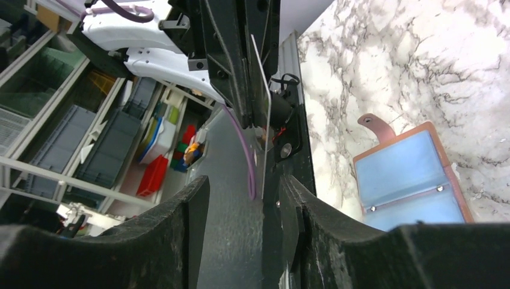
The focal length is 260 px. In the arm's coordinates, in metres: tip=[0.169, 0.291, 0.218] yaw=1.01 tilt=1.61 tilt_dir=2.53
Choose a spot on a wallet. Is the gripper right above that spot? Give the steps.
Wallet: at (409, 192)
Spot straight below the gripper: (420, 257)
Offset right in the picture ≈ 0.020 m, after correcting for the viewing angle (in raw pixels, the point is left of the landing spot)
Offset up in the picture ≈ 0.061 m
Picture right, in the arm's axes = (cos(yaw), sin(yaw)) = (cos(1.01), sin(1.01)) = (0.532, 0.847)
Picture up, in the arm's axes = (-sin(yaw), cos(yaw)) = (-0.847, 0.532)
Move = offset right · picture right + offset up · picture up = 0.020 · (0.532, 0.847) + 0.061 · (-0.847, 0.532) = (-0.041, 0.049) m
Target = tip + move = (0.169, 0.291) + (-0.041, 0.049) = (0.128, 0.340) m
Length of the move = √((-0.041)² + 0.049²) = 0.064 m
Lined up (within 0.02 m)? 0.064 ≥ 0.02, so no
